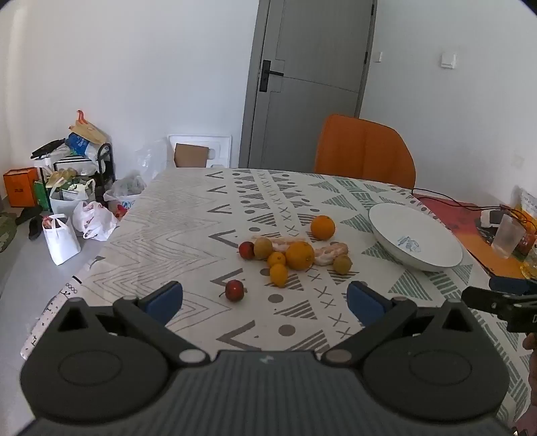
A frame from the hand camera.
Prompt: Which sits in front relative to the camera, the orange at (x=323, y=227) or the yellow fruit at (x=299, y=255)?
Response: The closer one is the yellow fruit.

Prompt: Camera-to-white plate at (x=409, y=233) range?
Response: Its depth is about 45.4cm.

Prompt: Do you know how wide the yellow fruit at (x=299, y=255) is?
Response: It's about 3.9cm across.

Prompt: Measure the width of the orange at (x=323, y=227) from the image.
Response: I'd say 4.1cm.

